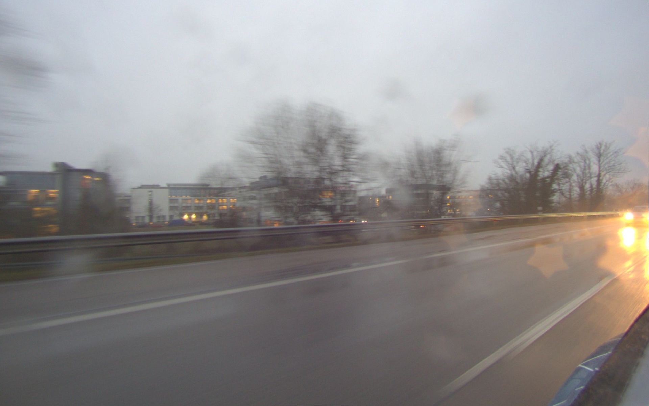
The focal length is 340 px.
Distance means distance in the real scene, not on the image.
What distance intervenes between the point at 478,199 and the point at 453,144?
22321 mm

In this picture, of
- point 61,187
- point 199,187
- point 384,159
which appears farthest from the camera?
point 61,187

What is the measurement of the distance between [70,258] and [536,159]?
49.4 metres

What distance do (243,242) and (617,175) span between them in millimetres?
57139

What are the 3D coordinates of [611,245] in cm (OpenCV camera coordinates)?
(1024, 156, 1177)

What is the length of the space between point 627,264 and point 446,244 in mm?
5013

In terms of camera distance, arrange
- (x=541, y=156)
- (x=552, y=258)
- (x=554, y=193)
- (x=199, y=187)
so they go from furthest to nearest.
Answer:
(x=554, y=193), (x=541, y=156), (x=199, y=187), (x=552, y=258)

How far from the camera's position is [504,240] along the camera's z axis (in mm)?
13604

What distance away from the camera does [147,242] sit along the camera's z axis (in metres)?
8.49

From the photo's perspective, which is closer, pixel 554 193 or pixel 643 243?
pixel 643 243

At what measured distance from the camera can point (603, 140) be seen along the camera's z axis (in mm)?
48922

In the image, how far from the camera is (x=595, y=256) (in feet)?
30.7

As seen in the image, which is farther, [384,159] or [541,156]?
[541,156]

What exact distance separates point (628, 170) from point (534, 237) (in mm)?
46980

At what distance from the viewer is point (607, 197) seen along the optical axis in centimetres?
4890

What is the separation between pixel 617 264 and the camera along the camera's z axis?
8140 millimetres

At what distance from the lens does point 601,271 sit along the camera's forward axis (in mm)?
7212

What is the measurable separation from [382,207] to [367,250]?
19.5 metres

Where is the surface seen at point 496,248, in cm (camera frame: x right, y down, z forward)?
(572, 155, 1091)

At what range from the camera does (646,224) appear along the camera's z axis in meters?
23.7

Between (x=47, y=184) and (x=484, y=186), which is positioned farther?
(x=47, y=184)

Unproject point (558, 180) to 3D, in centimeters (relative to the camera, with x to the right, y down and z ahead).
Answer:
(2884, -215, 4052)

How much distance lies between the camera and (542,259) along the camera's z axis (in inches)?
349
